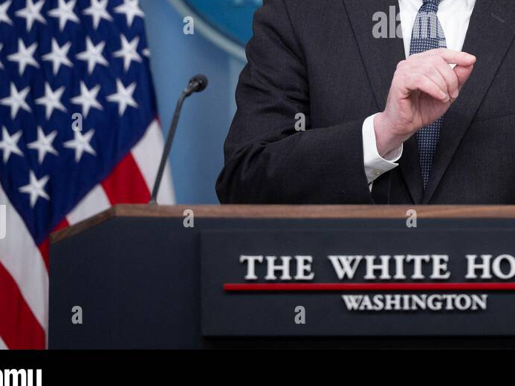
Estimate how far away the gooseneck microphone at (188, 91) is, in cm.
284.0
